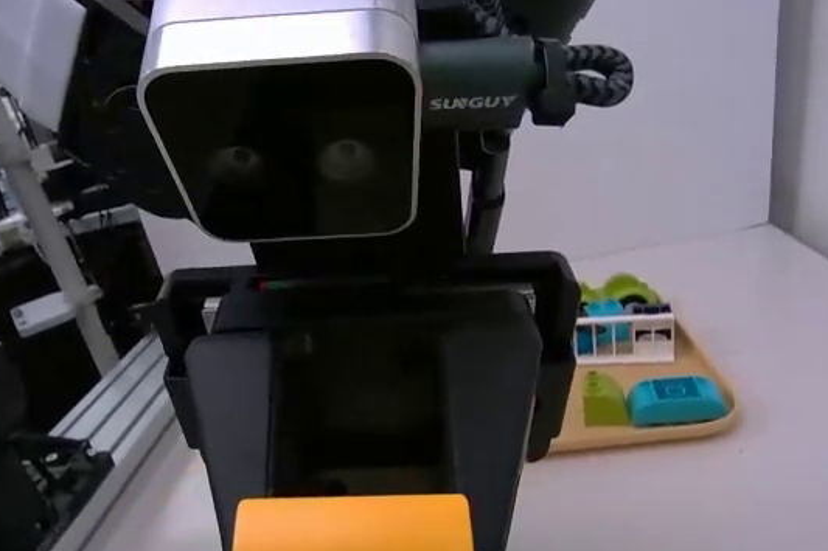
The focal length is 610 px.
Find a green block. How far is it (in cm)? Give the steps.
Pixel: (606, 410)
Edge pixels: (606, 374), (606, 426)
Apparent size = 426 - 374 = 52 px
Actual size ~ 4.0 cm
Distance from the camera = focal length * actual size / apparent size = 610 * 4.0 / 52 = 46.9 cm
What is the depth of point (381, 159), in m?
0.103
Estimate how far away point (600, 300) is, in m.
0.588
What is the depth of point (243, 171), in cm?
10.5
